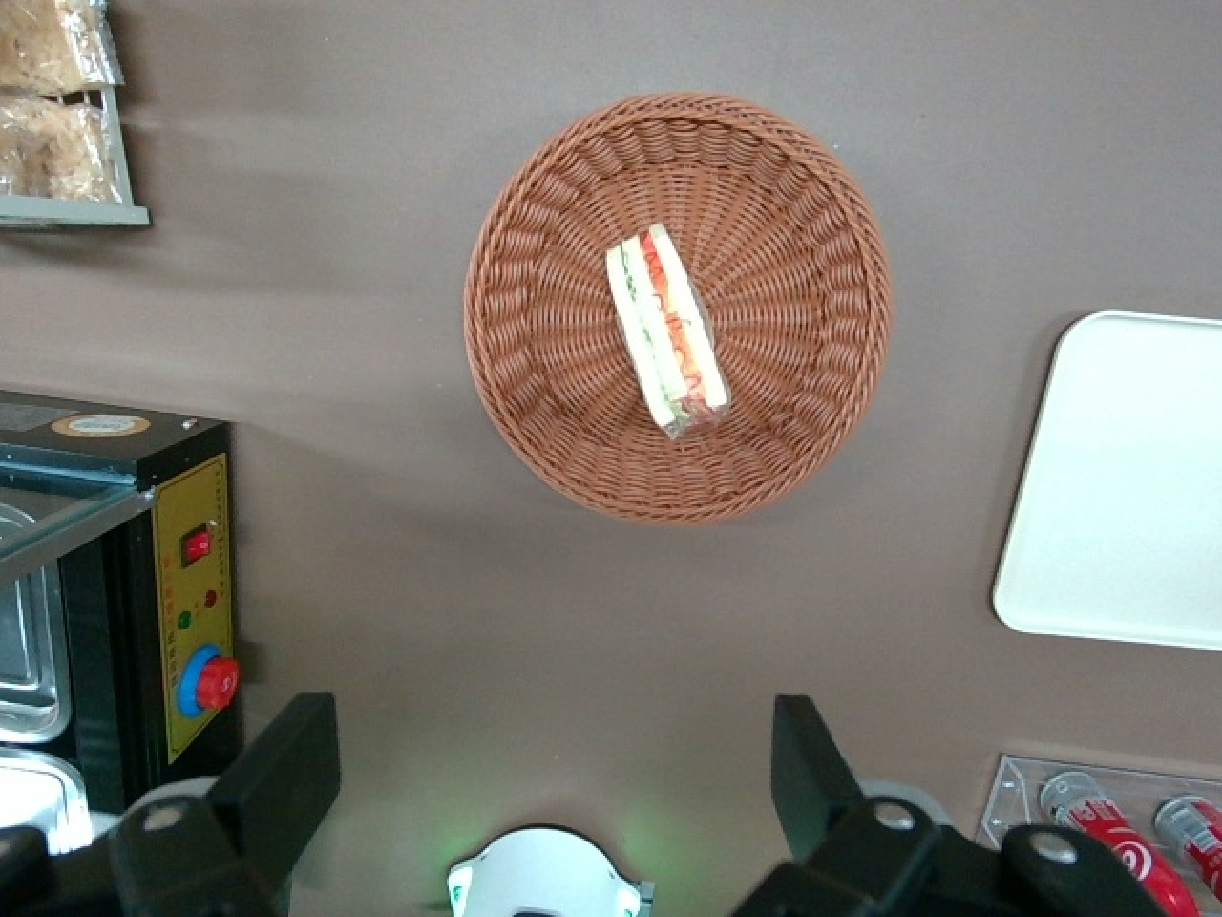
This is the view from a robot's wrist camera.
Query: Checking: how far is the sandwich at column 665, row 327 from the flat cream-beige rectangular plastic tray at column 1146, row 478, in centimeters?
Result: I get 41.2 cm.
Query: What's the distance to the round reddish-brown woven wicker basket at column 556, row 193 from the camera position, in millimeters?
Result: Roughly 511 mm from the viewpoint.
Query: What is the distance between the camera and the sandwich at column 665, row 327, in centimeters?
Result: 47.6 cm or so.
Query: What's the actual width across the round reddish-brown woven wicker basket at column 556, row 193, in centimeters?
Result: Maybe 29.0 cm.
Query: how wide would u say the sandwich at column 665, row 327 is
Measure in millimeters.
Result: Looks like 53 mm.
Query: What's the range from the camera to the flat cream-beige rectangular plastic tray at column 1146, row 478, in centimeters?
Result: Roughly 58.0 cm.
